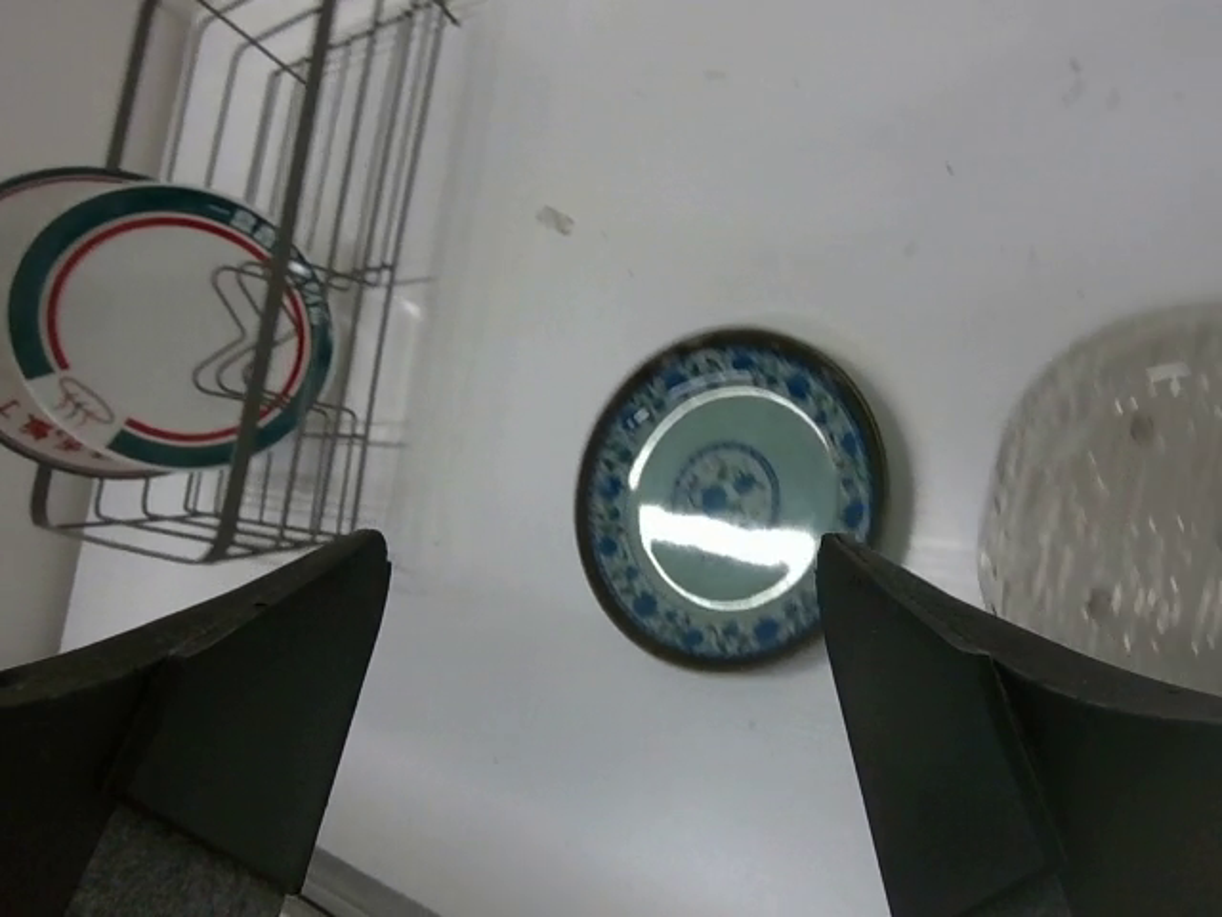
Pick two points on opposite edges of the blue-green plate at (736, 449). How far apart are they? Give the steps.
Real size ~ 14.9 cm
Opposite edges: (639, 642), (812, 350)
Apparent size = sqrt((812 - 639)**2 + (642 - 350)**2) = 339 px
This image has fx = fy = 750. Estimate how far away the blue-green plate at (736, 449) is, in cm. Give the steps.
Depth = focal length * real size / apparent size = 750 * 14.9 / 339 = 33.0 cm
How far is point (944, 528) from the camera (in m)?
0.286
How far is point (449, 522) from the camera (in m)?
0.439
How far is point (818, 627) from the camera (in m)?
0.296
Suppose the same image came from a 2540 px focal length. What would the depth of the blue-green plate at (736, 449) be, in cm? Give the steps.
Depth = focal length * real size / apparent size = 2540 * 14.9 / 339 = 111.6 cm
